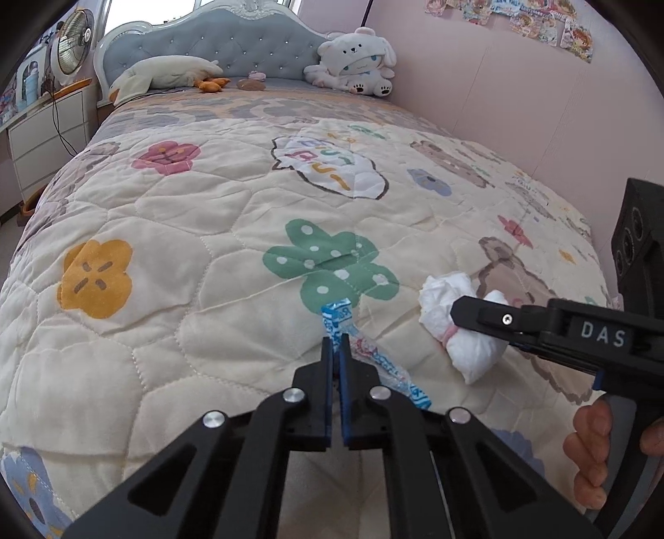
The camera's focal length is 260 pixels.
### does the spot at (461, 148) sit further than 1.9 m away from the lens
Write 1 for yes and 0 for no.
0

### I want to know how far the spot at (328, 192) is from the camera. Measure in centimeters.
about 24.8 cm

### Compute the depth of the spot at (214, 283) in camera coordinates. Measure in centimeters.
about 13.8 cm

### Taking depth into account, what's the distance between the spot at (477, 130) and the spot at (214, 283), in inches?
about 68.8 in

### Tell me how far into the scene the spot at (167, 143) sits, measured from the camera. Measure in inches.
about 9.4 in

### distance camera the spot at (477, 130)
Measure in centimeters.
about 121.2 cm

